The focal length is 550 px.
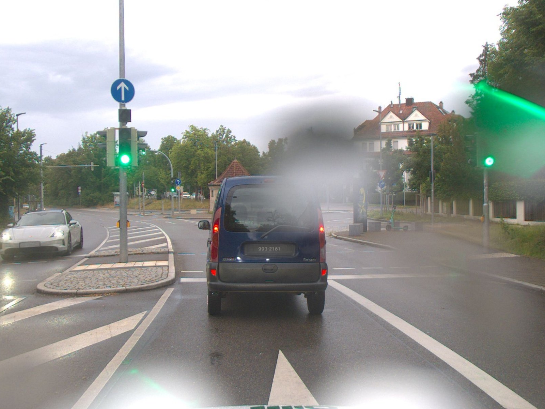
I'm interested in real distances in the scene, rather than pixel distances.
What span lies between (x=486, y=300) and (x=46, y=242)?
1257 cm

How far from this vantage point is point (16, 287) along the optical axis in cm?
1057

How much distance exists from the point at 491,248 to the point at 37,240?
13.2 metres

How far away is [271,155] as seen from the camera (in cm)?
7837

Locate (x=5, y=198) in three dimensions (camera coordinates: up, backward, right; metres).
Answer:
(0.42, -38.79, -18.96)

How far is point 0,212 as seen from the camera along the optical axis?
127 feet

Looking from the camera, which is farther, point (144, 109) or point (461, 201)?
point (461, 201)

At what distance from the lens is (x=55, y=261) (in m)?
15.4

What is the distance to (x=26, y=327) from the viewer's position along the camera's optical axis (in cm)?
700

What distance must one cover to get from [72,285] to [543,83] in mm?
12978

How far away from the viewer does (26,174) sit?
37.2 meters

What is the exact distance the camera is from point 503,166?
3755cm

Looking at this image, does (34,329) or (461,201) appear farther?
(461,201)

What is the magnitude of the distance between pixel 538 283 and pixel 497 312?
2501 millimetres

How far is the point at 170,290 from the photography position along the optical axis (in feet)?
31.1

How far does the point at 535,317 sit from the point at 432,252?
8.73 meters

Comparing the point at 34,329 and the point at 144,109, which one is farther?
the point at 144,109

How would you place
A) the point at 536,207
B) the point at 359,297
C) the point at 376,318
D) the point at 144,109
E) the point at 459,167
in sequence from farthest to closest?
the point at 459,167, the point at 536,207, the point at 144,109, the point at 359,297, the point at 376,318

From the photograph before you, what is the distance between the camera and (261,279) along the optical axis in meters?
7.00

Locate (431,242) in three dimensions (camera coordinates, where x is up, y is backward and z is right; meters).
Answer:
(-1.23, -18.85, 5.42)

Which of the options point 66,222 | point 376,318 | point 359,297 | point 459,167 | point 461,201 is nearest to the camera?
point 376,318

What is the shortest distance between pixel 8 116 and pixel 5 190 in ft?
16.3

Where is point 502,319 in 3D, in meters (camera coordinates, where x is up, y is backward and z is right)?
(-1.43, -7.26, 3.02)
